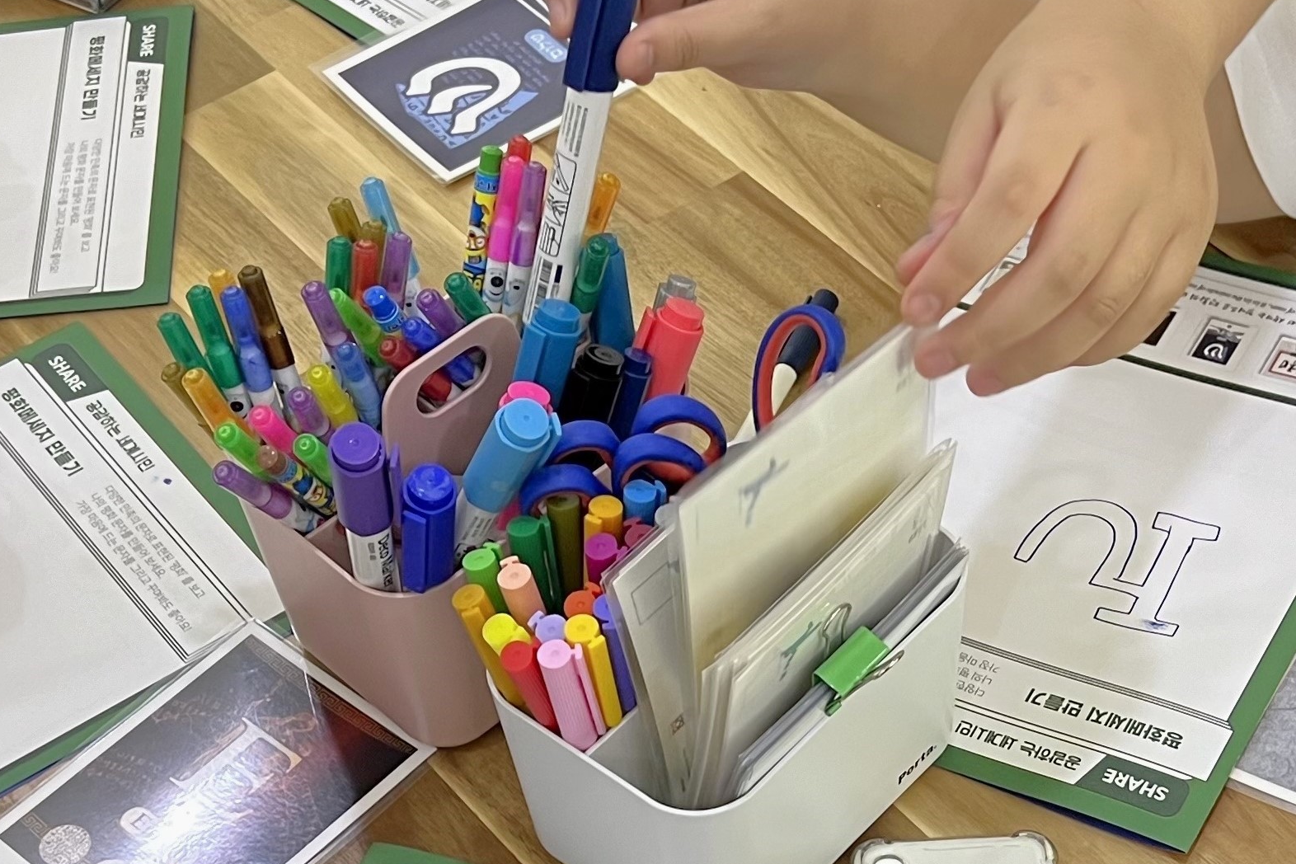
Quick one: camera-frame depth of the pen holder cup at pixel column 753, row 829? 70.1 centimeters
